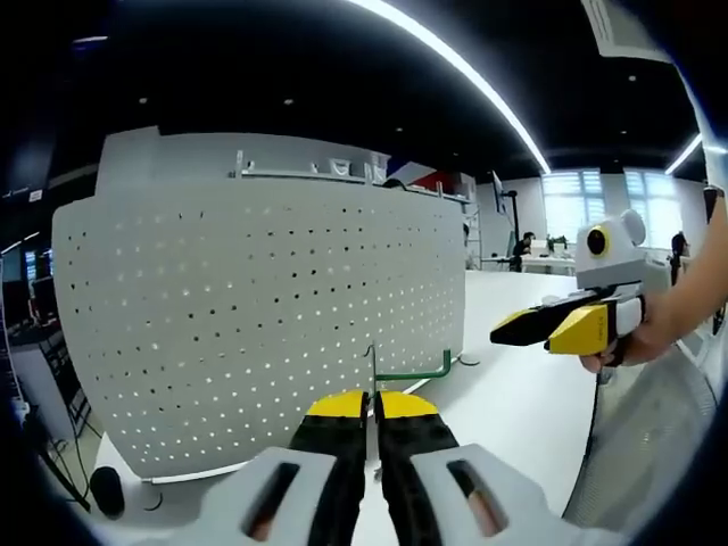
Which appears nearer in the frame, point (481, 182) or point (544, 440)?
point (544, 440)

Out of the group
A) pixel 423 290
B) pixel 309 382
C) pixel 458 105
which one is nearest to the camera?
pixel 309 382

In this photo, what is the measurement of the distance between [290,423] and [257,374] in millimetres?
94

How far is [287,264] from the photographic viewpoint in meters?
0.27

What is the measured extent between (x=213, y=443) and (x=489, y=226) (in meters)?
5.51

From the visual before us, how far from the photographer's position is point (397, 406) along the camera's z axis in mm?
86

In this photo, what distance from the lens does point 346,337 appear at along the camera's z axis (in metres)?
0.33

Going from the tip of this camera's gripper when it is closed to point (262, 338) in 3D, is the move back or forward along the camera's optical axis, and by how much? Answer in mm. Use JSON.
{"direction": "forward", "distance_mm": 129}

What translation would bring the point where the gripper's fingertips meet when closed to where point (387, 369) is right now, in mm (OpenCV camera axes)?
(36, 104, 262)

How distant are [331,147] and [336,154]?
120 millimetres

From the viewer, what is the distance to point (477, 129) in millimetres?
2904

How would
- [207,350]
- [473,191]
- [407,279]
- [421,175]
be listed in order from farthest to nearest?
[473,191] → [421,175] → [407,279] → [207,350]

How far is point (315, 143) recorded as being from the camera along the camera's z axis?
280.5 cm

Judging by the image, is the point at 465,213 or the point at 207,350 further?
the point at 465,213

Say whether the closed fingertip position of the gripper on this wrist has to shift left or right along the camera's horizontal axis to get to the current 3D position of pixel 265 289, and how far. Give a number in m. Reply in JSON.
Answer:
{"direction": "left", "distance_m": 0.112}

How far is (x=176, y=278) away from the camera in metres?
0.19

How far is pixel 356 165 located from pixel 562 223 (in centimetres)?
479.5

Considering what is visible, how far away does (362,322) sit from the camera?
0.34 metres

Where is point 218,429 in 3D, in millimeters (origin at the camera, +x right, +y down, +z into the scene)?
(-186, 190, 213)

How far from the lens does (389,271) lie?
0.37m

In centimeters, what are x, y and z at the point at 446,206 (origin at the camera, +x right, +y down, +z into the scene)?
(16.3, -14.8, 46.6)

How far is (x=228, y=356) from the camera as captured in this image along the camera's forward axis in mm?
228

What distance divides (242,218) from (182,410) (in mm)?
237

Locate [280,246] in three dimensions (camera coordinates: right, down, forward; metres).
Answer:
(-0.100, -0.036, 0.262)

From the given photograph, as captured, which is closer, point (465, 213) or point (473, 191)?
point (465, 213)

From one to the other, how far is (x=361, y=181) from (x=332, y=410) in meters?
2.83

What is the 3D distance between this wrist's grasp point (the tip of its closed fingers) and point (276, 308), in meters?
0.17
